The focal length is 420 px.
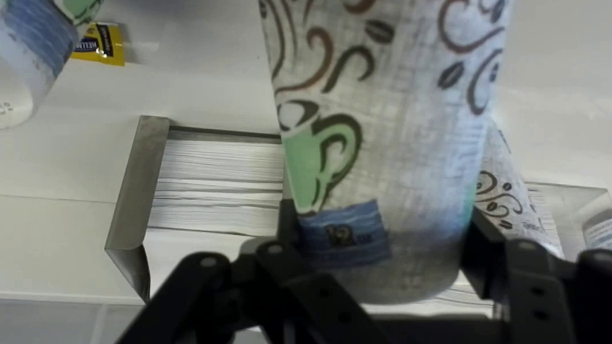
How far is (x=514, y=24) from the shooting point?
0.807ft

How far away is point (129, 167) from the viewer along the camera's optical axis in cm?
30.3

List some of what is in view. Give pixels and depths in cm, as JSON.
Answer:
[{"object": "upright cup", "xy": [505, 204], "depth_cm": 26.0}, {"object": "yellow packet", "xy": [105, 44], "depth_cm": 25.7}, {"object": "napkin holder", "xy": [140, 182], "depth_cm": 29.7}, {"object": "upside-down cup", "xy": [6, 44], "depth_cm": 12.5}]

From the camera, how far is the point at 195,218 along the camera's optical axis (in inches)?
11.86

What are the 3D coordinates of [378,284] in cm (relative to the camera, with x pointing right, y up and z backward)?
(2.3, -3.6, -13.5)

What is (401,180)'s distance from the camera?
0.114m

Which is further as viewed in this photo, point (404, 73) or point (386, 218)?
point (386, 218)

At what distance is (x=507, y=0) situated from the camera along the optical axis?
94 millimetres

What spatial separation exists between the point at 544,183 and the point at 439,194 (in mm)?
349

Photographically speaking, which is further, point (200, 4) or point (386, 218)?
point (200, 4)

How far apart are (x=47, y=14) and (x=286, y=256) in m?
0.114

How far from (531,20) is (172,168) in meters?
0.257

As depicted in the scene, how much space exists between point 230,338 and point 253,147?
229 millimetres

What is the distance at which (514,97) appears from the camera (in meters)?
0.303

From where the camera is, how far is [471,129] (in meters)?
0.112

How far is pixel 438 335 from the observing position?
3.57 inches

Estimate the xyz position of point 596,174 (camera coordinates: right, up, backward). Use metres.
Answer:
(0.271, -0.002, -0.395)
